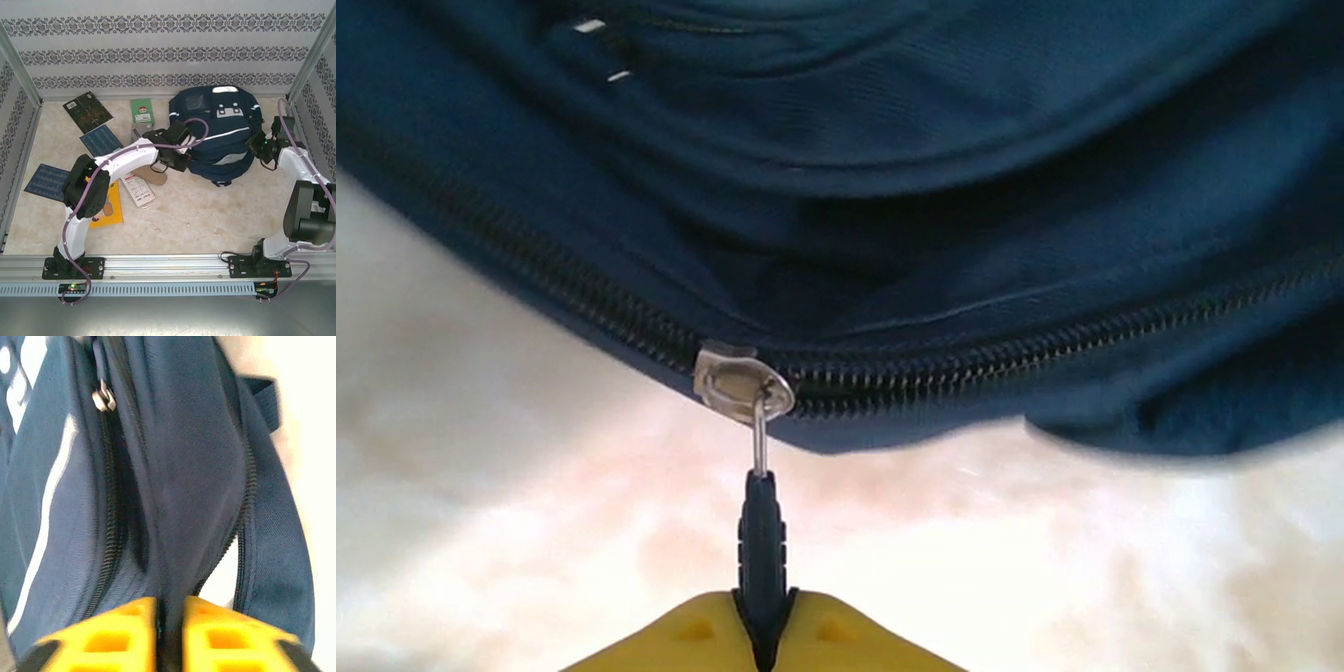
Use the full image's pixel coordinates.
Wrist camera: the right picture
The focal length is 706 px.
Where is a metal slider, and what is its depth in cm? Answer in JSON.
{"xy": [742, 381], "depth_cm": 10.5}
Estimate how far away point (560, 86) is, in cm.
14.5
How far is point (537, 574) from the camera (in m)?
0.155
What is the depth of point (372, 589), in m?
0.148
